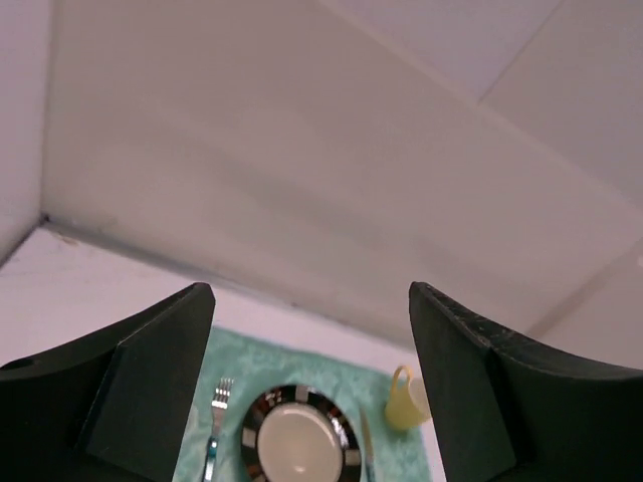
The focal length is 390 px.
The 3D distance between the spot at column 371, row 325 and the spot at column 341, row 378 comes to 20.6 cm.
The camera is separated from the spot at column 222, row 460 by 58.4 cm.
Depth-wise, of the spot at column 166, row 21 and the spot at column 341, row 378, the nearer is the spot at column 166, row 21.
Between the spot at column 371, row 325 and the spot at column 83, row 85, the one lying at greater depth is the spot at column 371, row 325.
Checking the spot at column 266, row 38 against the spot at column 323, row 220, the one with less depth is the spot at column 266, row 38.
